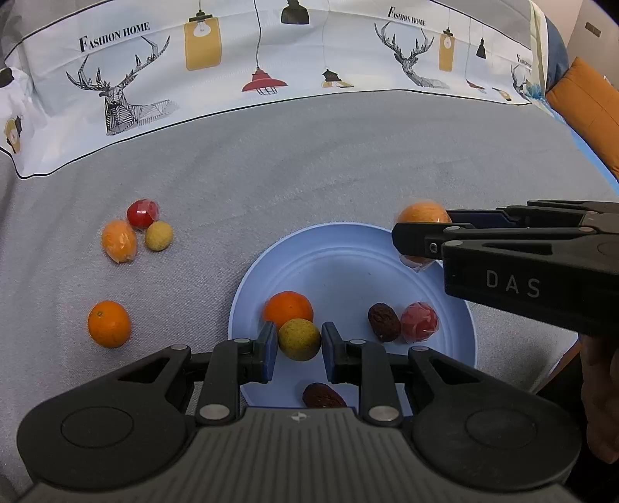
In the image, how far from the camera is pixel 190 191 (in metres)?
0.294

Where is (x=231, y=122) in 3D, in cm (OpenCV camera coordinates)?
(-10.0, -19.6, 37.0)

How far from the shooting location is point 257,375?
0.332 feet

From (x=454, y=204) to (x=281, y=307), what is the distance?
26.4 cm

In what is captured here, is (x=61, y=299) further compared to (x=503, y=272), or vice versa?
(x=61, y=299)

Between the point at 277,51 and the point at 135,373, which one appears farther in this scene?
the point at 277,51

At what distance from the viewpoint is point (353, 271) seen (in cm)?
25.6

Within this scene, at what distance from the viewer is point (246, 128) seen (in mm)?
363

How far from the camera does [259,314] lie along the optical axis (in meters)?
0.220

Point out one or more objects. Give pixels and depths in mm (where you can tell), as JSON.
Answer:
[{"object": "wrapped red fruit", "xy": [142, 213], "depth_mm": 248}, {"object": "bare orange", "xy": [109, 323], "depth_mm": 183}, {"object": "small yellow fruit", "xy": [159, 235], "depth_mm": 241}, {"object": "light blue plate", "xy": [341, 267], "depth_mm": 256}, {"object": "orange cushion", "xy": [588, 105]}, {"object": "yellow-green fruit", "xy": [300, 339], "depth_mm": 136}]

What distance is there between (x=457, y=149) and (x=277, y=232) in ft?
1.125

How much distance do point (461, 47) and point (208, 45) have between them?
2.196 feet

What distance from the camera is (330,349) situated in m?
0.108

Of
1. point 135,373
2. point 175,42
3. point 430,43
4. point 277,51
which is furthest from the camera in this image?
point 430,43

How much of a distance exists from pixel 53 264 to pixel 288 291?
0.252 meters

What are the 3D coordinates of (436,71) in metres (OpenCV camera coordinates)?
(0.351, -0.488, 0.573)

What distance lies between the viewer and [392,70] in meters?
0.527

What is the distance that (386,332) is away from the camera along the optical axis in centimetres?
21.6
